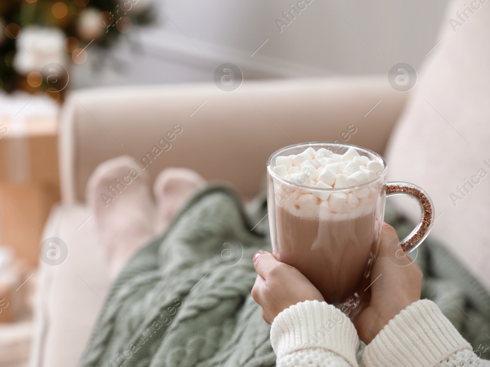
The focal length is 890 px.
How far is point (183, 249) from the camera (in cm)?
90.7
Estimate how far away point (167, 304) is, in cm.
84.5
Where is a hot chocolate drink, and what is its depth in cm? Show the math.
Location: (335, 216)
Edges: (307, 143), (365, 304)
Size in the image = √((365 − 307)² + (304 − 143)²) = 171 px
Physical size ≈ 14.1 cm
Depth = focal length × physical size ÷ size in the image = 890 × 14.1 ÷ 171 = 73.4 cm
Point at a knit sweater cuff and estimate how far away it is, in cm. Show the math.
Location: (314, 331)
Edges: (272, 324), (358, 338)
Size in the image = √((358 − 272)² + (338 − 324)²) = 87 px
Physical size ≈ 6.9 cm
Depth = focal length × physical size ÷ size in the image = 890 × 6.9 ÷ 87 = 70.6 cm
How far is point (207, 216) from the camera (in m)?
0.951
